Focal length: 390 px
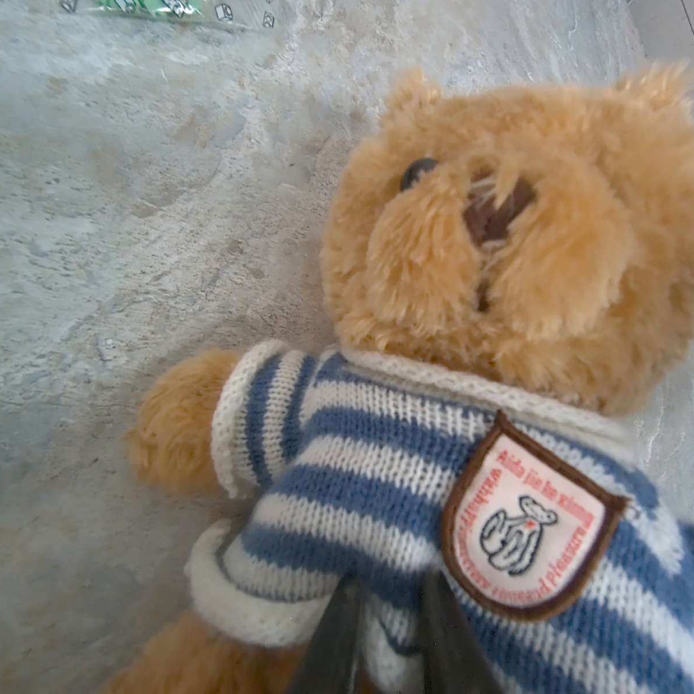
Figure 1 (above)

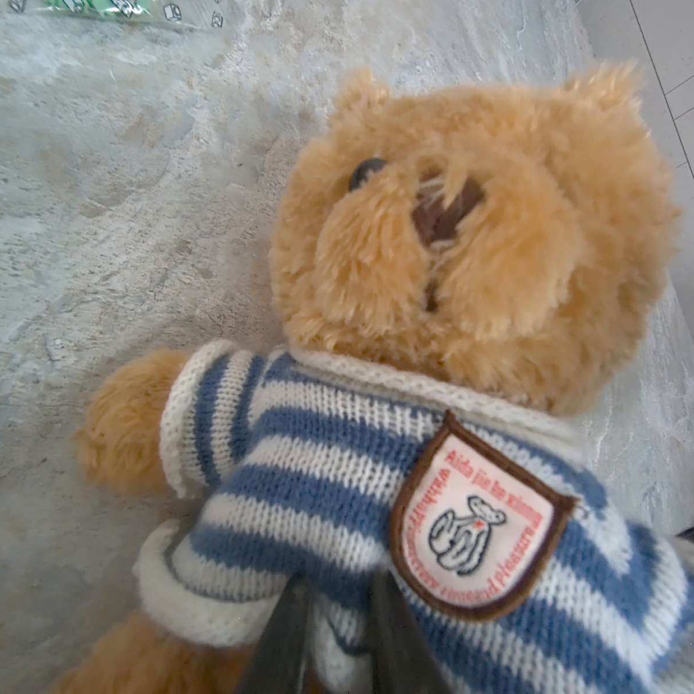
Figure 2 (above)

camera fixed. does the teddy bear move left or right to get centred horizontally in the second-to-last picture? Left
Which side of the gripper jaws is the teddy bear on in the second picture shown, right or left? Right
